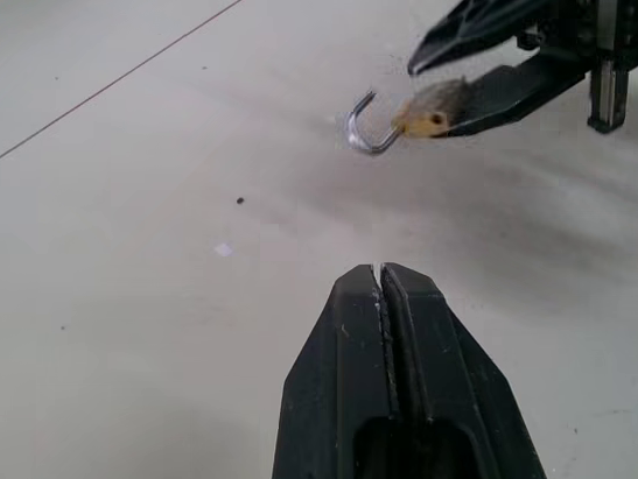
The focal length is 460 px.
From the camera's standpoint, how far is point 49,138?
0.194m

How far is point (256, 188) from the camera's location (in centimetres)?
18.6

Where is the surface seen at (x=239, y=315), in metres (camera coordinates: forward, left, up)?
(0.150, 0.026, -0.025)

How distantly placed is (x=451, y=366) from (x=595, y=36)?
0.485ft

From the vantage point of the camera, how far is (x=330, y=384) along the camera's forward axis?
0.063 meters

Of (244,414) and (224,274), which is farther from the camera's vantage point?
(224,274)

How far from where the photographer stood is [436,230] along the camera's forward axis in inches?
7.17

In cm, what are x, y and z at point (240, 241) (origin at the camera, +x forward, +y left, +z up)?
(16.9, 2.8, -0.1)

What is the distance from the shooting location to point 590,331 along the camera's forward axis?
159mm

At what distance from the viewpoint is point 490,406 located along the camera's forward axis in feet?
0.200

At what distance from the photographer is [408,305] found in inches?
2.86

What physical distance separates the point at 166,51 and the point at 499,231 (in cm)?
18.7

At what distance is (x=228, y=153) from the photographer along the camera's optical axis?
197mm

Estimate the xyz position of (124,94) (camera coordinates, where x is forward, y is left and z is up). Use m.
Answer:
(0.215, 0.090, 0.067)

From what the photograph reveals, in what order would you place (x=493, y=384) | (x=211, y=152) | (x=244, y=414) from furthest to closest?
(x=211, y=152), (x=244, y=414), (x=493, y=384)

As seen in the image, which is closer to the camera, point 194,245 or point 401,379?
point 401,379

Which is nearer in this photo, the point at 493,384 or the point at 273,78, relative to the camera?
the point at 493,384

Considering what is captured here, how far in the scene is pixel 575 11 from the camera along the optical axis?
0.155m

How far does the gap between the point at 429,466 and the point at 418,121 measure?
129 mm

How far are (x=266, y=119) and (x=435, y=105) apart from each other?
0.274 ft

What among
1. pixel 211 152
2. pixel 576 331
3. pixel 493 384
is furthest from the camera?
pixel 211 152

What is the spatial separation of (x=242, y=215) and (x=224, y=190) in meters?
0.014

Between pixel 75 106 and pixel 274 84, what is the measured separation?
91 millimetres
